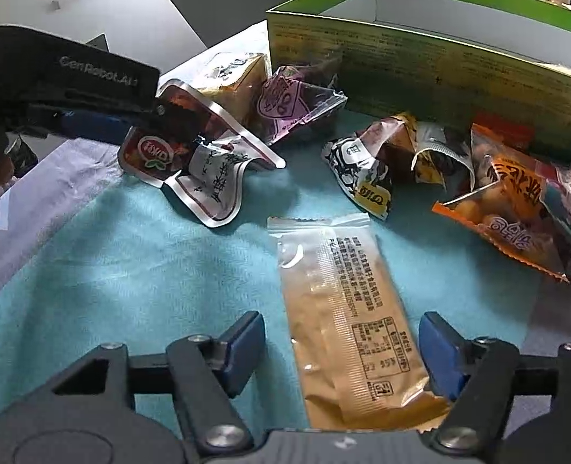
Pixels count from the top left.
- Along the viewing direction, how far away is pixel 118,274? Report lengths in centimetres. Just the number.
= 19.3
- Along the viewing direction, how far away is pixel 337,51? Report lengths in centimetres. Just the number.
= 24.5
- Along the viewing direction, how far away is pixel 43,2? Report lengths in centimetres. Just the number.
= 80.1
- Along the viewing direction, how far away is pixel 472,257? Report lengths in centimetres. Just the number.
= 17.6
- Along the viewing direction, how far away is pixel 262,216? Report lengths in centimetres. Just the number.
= 20.9
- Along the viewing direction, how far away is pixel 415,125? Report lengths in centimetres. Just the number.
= 22.1
